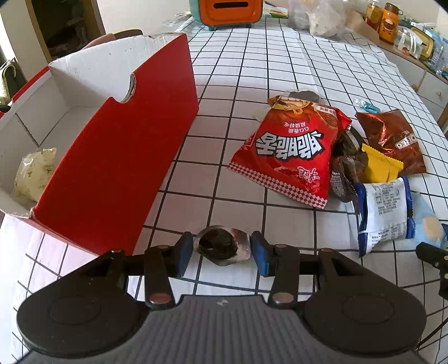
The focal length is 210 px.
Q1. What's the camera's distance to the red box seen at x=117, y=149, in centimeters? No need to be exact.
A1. Around 13 cm.

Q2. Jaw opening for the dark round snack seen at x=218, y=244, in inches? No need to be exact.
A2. About 1 in, judging by the image.

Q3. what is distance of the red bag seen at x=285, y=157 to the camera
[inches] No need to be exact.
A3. Looks like 7 in.

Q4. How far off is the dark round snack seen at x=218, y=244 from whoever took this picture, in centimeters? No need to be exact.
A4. Looks like 15 cm.

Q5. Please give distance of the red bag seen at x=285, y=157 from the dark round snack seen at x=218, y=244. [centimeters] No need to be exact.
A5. Somewhere around 10 cm.

